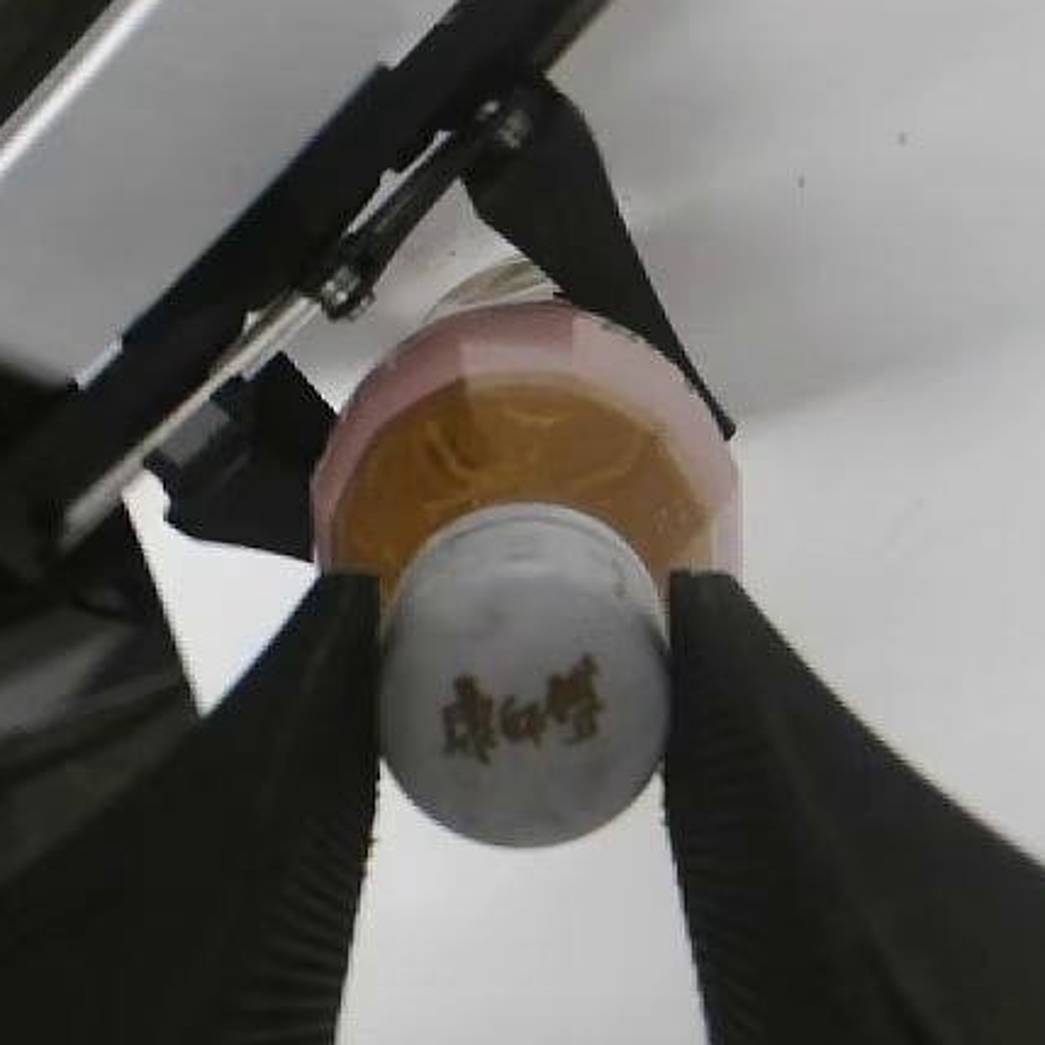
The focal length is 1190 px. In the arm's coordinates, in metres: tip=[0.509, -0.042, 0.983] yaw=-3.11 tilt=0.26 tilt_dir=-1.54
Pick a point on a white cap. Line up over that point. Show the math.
White cap: pixel (522, 705)
Spot straight below the gripper: (527, 666)
Error right in the picture ≈ -0.001 m
Error up in the picture ≈ 0.002 m
Picture right, in the arm's axes = (cos(yaw), sin(yaw)) = (cos(-3.11), sin(-3.11)) = (-1.000, -0.032)
Picture up, in the arm's axes = (-sin(yaw), cos(yaw)) = (0.032, -1.000)
Move = error right × picture right + error up × picture up = -0.001 × (-1.000, -0.032) + 0.002 × (0.032, -1.000) = (0.001, -0.002) m
New position = tip + move = (0.509, -0.042) + (0.001, -0.002) = (0.510, -0.044) m
Length of the move = √(0.001² + (-0.002)²) = 0.002 m
Lined up to begin with (within 0.02 m)? 0.002 < 0.02, so yes
